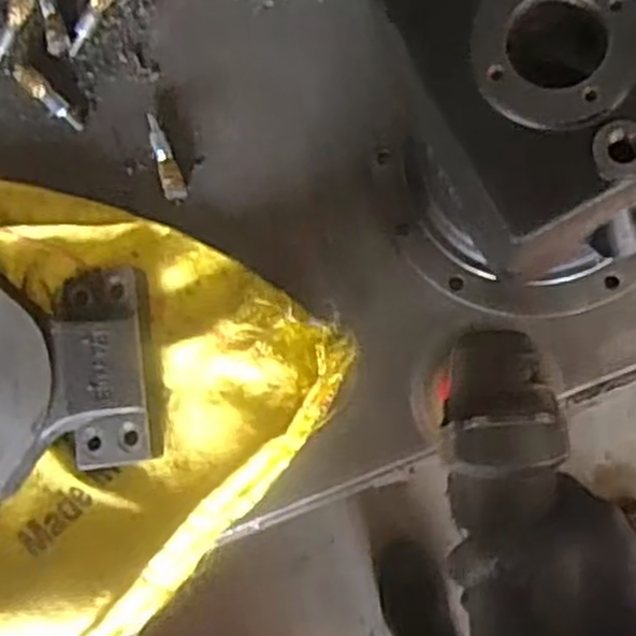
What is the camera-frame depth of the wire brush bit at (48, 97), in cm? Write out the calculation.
Edge pixels: (15, 64), (81, 131)
True size across the line of sight ≈ 7.5 cm
Apparent size = √((81 − 15)² + (131 − 64)²) = 94 px
Focal length ≈ 830 px
Depth = focal length × true size / apparent size = 830 × 7.5 / 94 = 66.2 cm
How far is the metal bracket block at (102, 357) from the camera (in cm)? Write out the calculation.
Edge pixels: (85, 273), (106, 471)
True size across the line of sight ≈ 14.5 cm
Apparent size = √((106 − 85)² + (471 − 273)²) = 199 px
Depth = focal length × true size / apparent size = 830 × 14.5 / 199 = 60.5 cm
